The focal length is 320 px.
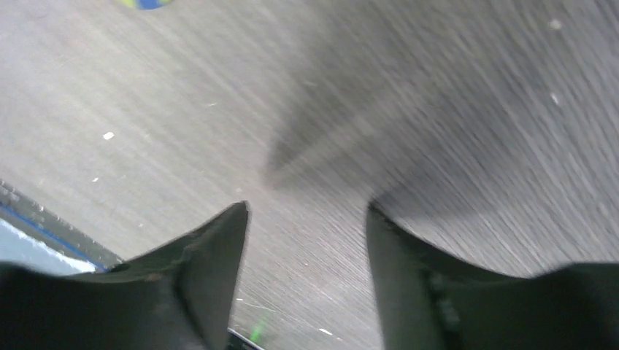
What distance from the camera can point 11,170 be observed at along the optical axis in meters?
0.26

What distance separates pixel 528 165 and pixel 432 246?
4.9cm

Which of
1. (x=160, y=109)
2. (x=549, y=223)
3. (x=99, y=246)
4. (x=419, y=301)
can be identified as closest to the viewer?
(x=419, y=301)

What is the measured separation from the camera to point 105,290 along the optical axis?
0.05 metres

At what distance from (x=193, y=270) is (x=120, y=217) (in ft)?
0.69

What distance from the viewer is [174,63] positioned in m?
0.13

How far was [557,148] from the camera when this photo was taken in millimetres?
102

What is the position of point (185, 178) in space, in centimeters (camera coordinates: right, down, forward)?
(-7.3, 0.1, 18.2)

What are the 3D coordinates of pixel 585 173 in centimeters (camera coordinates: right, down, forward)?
(9.2, -0.1, 10.5)

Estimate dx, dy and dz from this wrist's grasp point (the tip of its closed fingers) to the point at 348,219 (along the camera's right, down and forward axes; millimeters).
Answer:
(22, 5, 11)

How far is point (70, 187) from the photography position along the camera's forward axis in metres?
0.24

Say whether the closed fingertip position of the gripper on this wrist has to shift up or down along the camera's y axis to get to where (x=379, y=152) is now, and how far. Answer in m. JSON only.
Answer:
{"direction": "up", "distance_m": 0.026}

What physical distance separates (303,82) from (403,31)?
0.04 meters

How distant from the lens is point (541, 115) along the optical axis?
9.6 cm

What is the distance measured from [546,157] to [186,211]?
0.638 feet

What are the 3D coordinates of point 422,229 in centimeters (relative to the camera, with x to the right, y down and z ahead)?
(5.2, 2.5, 14.9)

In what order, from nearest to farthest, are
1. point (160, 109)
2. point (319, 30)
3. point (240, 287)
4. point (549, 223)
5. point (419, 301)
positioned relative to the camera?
point (419, 301)
point (319, 30)
point (549, 223)
point (160, 109)
point (240, 287)

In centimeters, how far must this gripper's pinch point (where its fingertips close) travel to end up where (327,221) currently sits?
2.3

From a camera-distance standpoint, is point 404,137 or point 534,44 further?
point 404,137

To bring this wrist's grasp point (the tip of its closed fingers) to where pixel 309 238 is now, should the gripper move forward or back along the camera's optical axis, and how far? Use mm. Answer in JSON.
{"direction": "forward", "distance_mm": 35}

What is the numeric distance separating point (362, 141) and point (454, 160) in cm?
3.5

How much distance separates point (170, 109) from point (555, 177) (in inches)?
6.25

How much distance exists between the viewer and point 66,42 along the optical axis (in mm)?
137

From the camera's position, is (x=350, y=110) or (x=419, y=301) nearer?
(x=419, y=301)

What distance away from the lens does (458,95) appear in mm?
100

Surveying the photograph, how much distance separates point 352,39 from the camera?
0.323 ft
